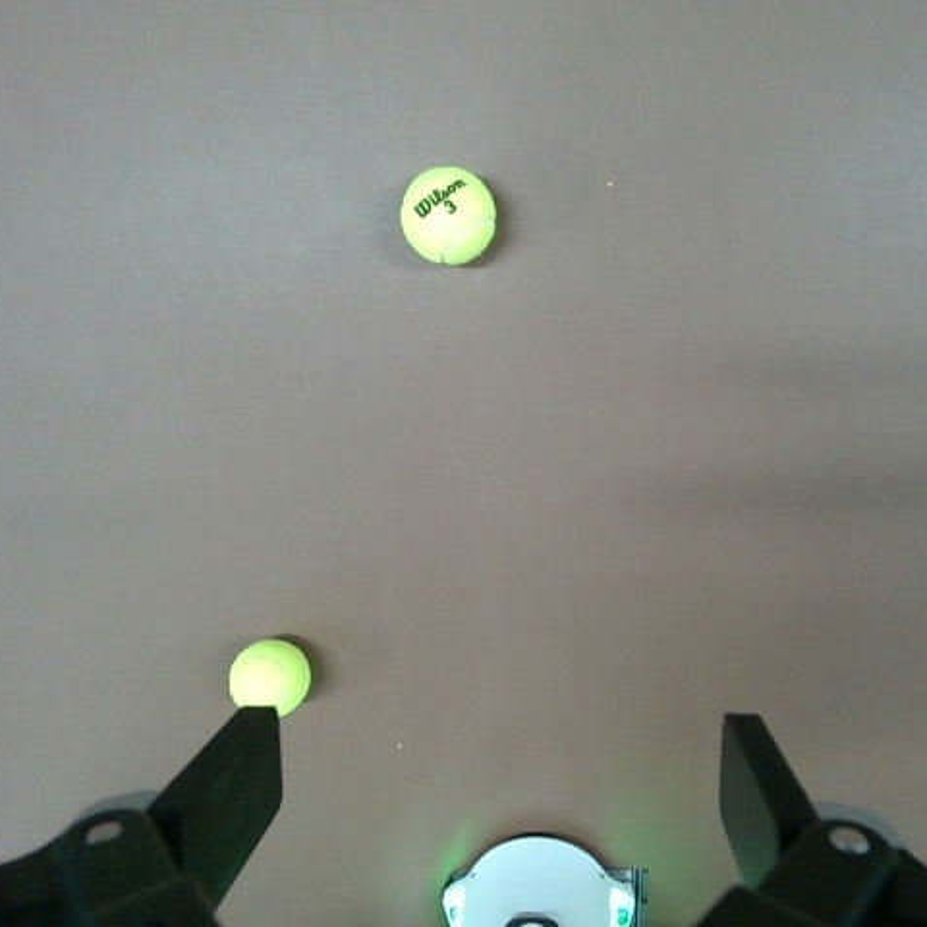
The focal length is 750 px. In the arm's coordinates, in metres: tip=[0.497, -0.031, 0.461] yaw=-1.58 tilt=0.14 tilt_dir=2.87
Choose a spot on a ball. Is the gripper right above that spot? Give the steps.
Ball: pixel (447, 207)
Going straight down, the gripper lands at: (555, 421)
Error right in the image ~ -0.072 m
Error up in the image ~ 0.163 m
Image right, in the arm's axes = (cos(yaw), sin(yaw)) = (cos(-1.58), sin(-1.58)) = (-0.009, -1.000)
Image up, in the arm's axes = (-sin(yaw), cos(yaw)) = (1.000, -0.009)
Move = error right * image right + error up * image up = -0.072 * (-0.009, -1.000) + 0.163 * (1.000, -0.009) = (0.164, 0.071) m
Target = tip + move = (0.497, -0.031) + (0.164, 0.071) = (0.661, 0.040) m
Distance to move = sqrt(0.164**2 + 0.071**2) = 0.179 m
Lined up (within 0.02 m)? 0.179 >= 0.02, so no
